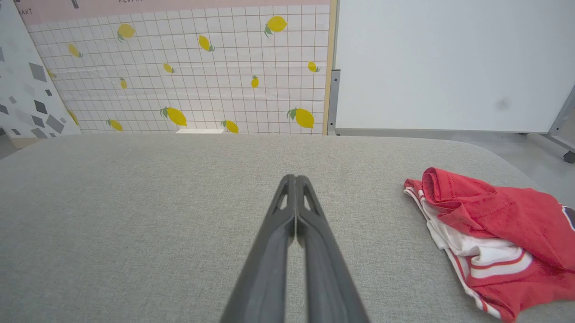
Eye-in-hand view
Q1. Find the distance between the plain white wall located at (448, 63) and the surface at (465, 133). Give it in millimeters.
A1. roughly 400 mm

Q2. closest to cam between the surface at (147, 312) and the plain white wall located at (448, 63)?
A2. the surface at (147, 312)

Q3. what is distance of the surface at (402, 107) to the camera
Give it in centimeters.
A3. roughly 106.3 cm

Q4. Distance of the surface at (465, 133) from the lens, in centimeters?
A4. roughly 111.9 cm

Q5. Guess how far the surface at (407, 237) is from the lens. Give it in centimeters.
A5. roughly 24.4 cm

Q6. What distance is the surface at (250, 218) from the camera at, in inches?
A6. roughly 10.5 in

